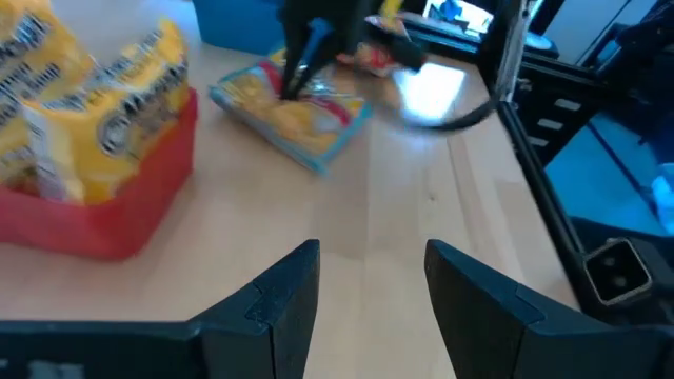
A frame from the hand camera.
remaining gripper advance to the packet @ [99, 127] (inches):
2.9
end effector approach distance the red bin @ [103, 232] (inches):
2.9
the red bin lateral displacement relative to the gripper (inches; count right as positive):
-5.6
offset from gripper axis to the packet @ [99, 127] (inches; positive means right and down):
[-5.2, -1.1]
